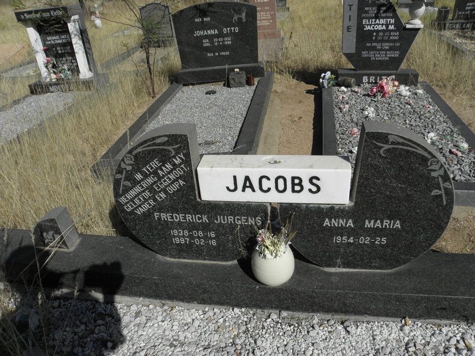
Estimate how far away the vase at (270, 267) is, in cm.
132.9
